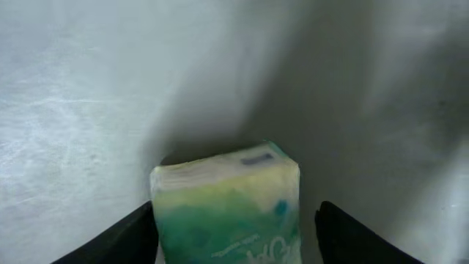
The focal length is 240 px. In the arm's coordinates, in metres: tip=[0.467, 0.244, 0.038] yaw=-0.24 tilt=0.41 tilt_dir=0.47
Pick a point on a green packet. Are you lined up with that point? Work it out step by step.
Green packet: pixel (225, 195)
Where the gripper would land: (233, 216)
Error right in the image ≈ -0.007 m
Error up in the image ≈ 0.018 m
Image right, in the arm's axes = (cos(yaw), sin(yaw)) = (cos(-0.24), sin(-0.24)) = (0.971, -0.238)
Image up, in the arm's axes = (-sin(yaw), cos(yaw)) = (0.238, 0.971)
Move = error right × image right + error up × image up = -0.007 × (0.971, -0.238) + 0.018 × (0.238, 0.971) = (-0.003, 0.019) m
Goal = tip + move = (0.467, 0.244) + (-0.003, 0.019) = (0.464, 0.263) m
Length of the move = √((-0.003)² + 0.019²) = 0.019 m
Lined up (within 0.02 m)? 0.019 < 0.02, so yes
